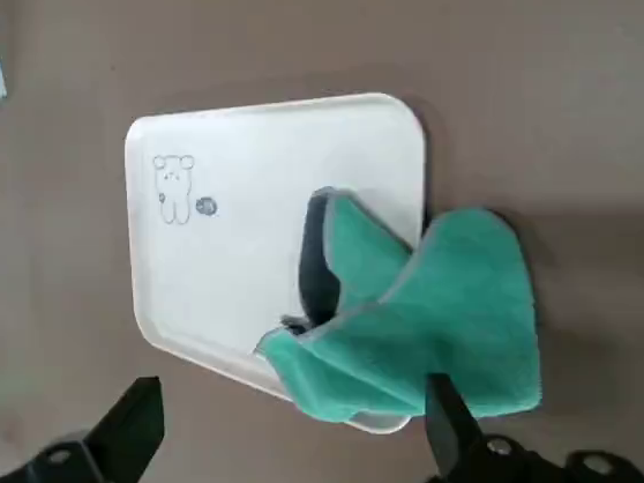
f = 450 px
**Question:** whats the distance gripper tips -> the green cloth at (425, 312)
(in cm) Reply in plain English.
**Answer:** It's 10.9 centimetres.

